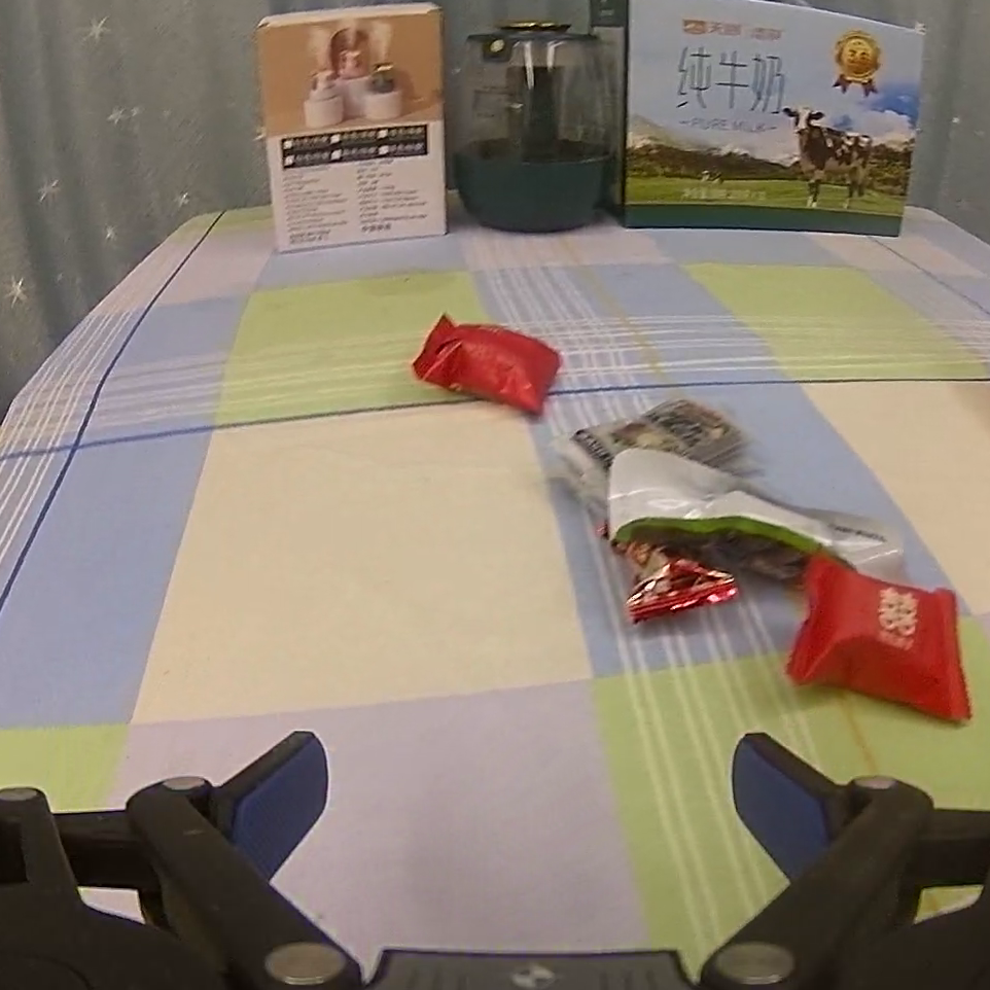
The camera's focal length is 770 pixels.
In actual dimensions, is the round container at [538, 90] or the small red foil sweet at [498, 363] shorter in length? The small red foil sweet.
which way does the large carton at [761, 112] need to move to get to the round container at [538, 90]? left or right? Left.
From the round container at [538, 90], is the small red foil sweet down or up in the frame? Down.
